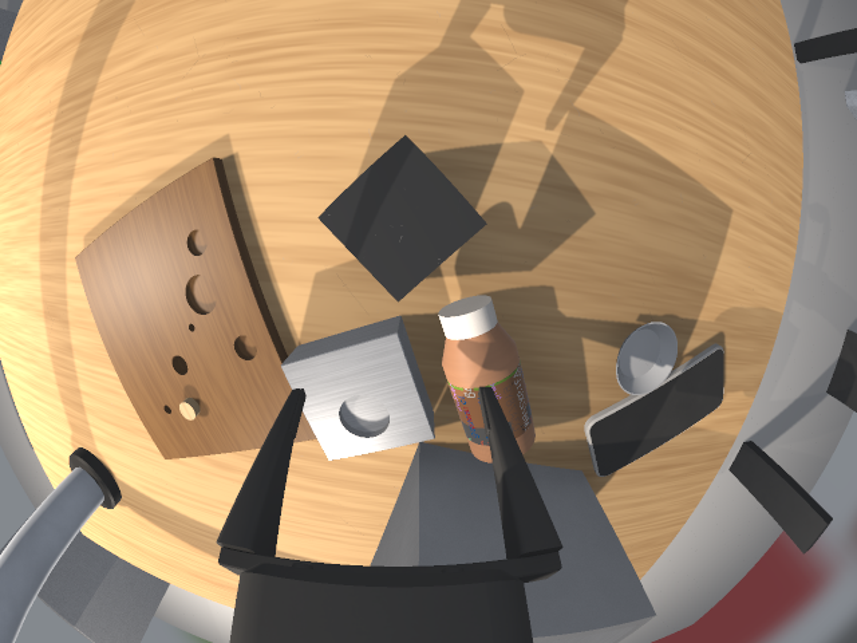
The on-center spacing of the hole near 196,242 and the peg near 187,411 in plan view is 126 mm.
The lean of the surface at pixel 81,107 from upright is 90°.
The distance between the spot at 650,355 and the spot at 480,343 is 145 mm.
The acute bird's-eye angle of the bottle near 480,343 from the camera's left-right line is 72°.
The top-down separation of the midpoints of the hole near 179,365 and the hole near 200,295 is 62 mm.
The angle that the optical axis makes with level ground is 72°.
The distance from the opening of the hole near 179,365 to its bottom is 8 mm.
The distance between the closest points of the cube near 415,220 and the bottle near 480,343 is 24 mm.
